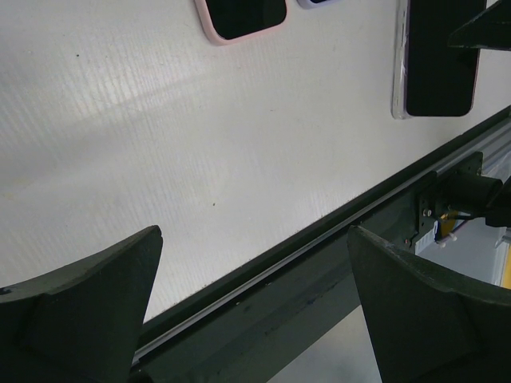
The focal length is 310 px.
Question: What lateral offset do the fingertips have to make up to be aligned with the phone case near [213, 36]? No need to be exact.
Answer: 3 centimeters left

Question: What is the projected distance from the fingertips to the phone case near [213, 36] along the approach direction? No need to be exact.
Answer: About 15 centimeters

